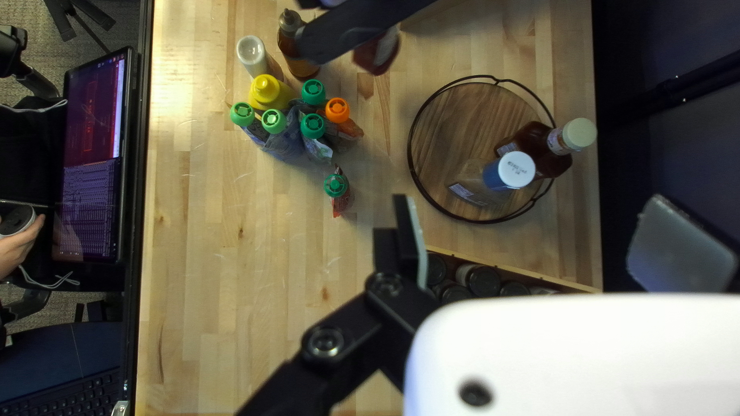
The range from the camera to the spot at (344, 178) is 57 centimetres.
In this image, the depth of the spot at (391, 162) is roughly 69 centimetres.
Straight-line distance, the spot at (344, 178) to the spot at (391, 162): 15 centimetres.
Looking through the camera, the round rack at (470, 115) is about 67 centimetres away.
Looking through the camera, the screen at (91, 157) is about 71 centimetres away.
